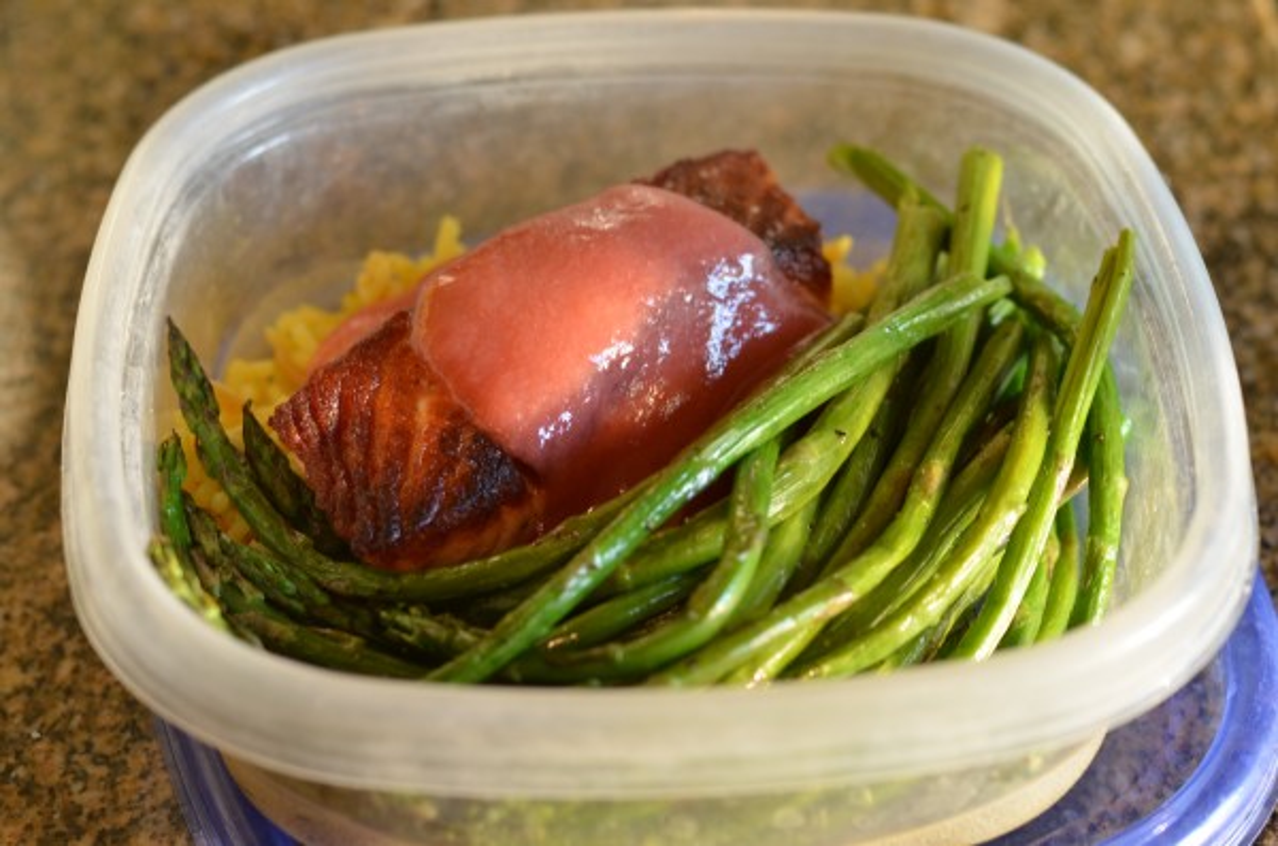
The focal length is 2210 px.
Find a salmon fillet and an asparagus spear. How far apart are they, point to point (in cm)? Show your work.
Salmon fillet: at (518, 348), depth ≈ 34.5 cm
Asparagus spear: at (718, 459), depth ≈ 32.2 cm
Gap in the image plane ≈ 3.5 cm
Depth gap = 34.5 − 32.2 = 2.3 cm
Distance = √(gap in the image plane² + depth gap²) = √(3.5² + 2.3²) = 4.2 cm
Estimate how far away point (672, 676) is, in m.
0.300
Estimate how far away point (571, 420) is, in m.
0.346
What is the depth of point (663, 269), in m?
0.358
